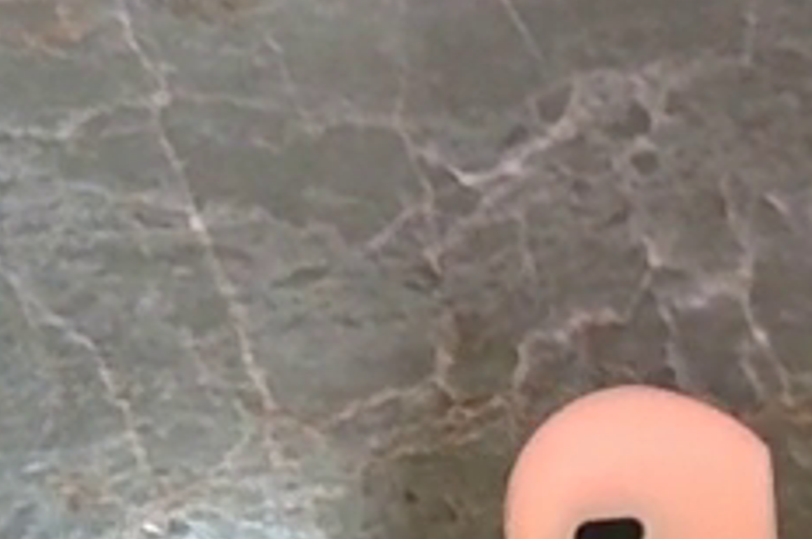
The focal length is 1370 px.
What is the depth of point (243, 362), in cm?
9.3
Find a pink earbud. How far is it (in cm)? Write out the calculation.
Position in the image: (638, 516)
Opposite edges: (505, 519), (775, 519)
Size in the image = 775 - 505 = 270 px
Physical size ~ 1.6 cm
Depth = focal length * physical size / size in the image = 1370 * 1.6 / 270 = 8.1 cm
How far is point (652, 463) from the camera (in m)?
0.080
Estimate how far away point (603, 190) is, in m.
0.088
